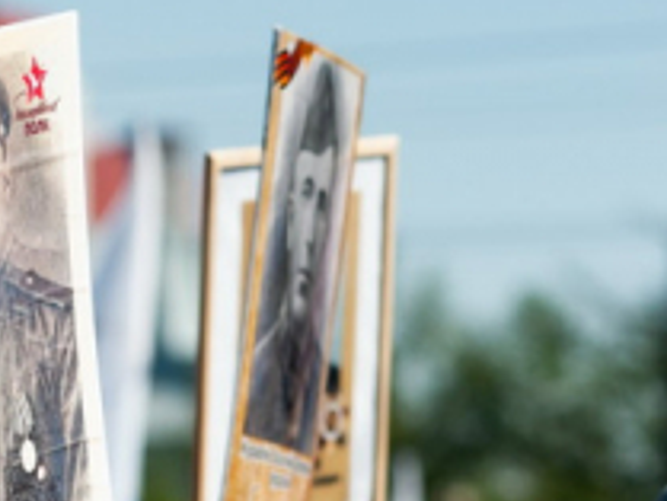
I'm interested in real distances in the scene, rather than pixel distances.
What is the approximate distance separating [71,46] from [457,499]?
43.8m

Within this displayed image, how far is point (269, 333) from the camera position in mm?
3824

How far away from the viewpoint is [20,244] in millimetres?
2958

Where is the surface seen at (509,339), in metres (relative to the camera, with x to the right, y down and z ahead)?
(3.06, 1.56, 47.22)

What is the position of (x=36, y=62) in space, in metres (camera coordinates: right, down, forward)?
(-0.33, -0.21, 2.97)

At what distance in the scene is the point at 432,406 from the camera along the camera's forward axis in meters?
48.4

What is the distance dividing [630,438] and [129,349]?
34514mm

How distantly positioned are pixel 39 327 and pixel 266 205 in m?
0.80

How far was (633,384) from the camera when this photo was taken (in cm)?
3783

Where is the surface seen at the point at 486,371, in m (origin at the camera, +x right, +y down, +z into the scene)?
(2.67, 2.13, 47.24)

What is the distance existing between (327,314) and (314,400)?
13 cm

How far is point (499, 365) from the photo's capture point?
155 ft

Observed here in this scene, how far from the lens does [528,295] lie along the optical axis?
48.2 metres

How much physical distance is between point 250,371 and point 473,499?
1687 inches

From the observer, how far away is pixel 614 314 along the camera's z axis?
35615 millimetres

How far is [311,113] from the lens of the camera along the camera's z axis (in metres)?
3.85

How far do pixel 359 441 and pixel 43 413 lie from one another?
5.77 ft

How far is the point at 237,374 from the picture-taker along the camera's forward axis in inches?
150
